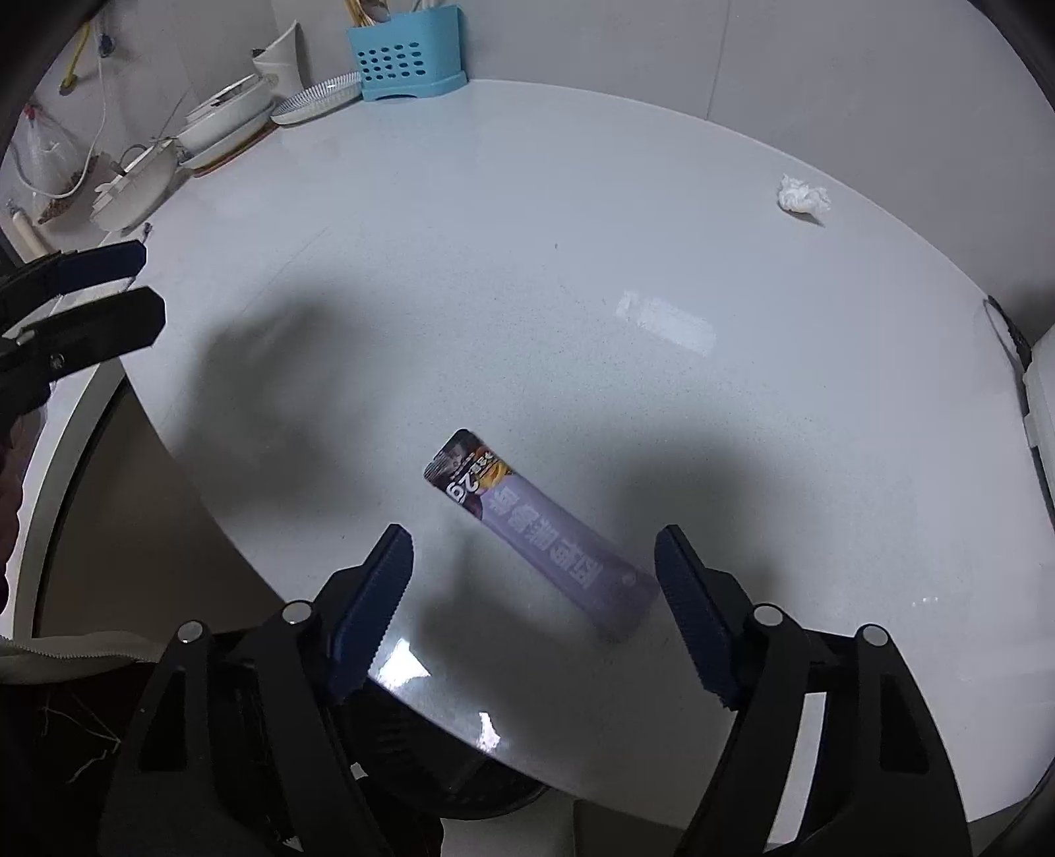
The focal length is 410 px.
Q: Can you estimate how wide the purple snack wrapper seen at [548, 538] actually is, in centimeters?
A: It's about 2.5 cm across.
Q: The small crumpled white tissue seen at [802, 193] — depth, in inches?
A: About 9.3 in.
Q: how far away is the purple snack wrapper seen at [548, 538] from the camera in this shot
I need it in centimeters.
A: The depth is 15.1 cm.
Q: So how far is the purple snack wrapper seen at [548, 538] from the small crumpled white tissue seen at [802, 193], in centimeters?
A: I'd say 32.9 cm.
